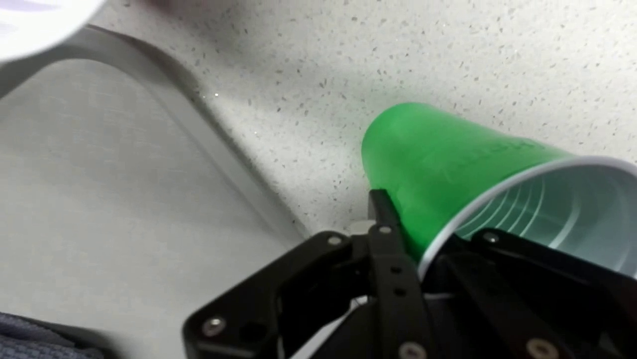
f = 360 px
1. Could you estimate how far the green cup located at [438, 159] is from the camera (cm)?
13.8 centimeters
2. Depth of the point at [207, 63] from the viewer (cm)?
20.3 centimeters
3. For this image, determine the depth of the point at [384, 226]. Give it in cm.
12.8 centimeters
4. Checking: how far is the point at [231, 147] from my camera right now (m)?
0.227 meters
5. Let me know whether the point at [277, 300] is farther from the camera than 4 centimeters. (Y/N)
Y
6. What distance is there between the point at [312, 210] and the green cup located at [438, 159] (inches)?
5.3 inches
